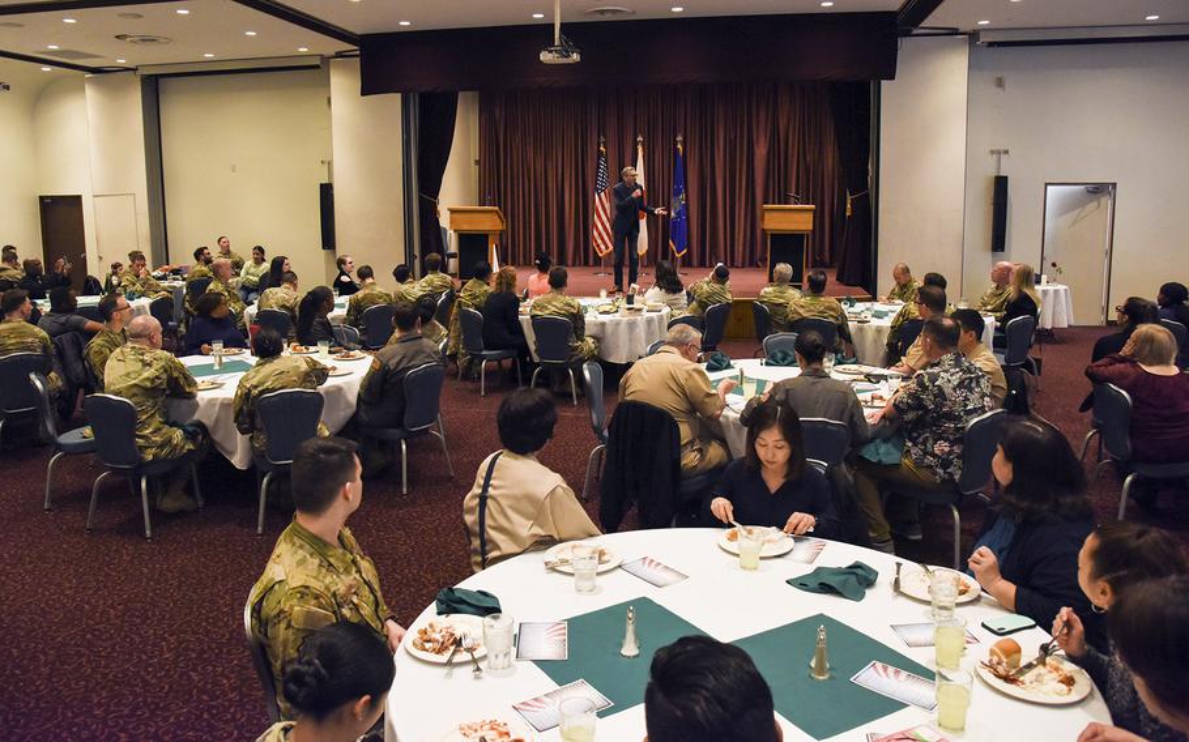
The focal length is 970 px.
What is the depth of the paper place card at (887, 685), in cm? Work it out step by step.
Opposite edges: (854, 674), (936, 704)
Actual size ≈ 20.8 cm
Size in pixels = sqrt((936 - 854)^2 + (704 - 674)^2) = 87 px
Distance = focal length * actual size / size in pixels = 970 * 20.8 / 87 = 231.9 cm
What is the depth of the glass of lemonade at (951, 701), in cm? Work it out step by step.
Opposite edges: (954, 672), (951, 732)
Actual size ≈ 12.9 cm
Size in pixels = sqrt((954 - 951)^2 + (732 - 672)^2) = 60 px
Distance = focal length * actual size / size in pixels = 970 * 12.9 / 60 = 208.6 cm
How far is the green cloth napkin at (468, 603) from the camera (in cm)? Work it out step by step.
Opposite edges: (434, 600), (500, 603)
Actual size ≈ 18.2 cm
Size in pixels = sqrt((500 - 434)^2 + (603 - 600)^2) = 66 px
Distance = focal length * actual size / size in pixels = 970 * 18.2 / 66 = 267.5 cm
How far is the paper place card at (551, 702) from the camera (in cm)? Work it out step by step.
Opposite edges: (512, 708), (612, 703)
Actual size ≈ 22.9 cm
Size in pixels = sqrt((612 - 512)^2 + (708 - 703)^2) = 100 px
Distance = focal length * actual size / size in pixels = 970 * 22.9 / 100 = 222.1 cm
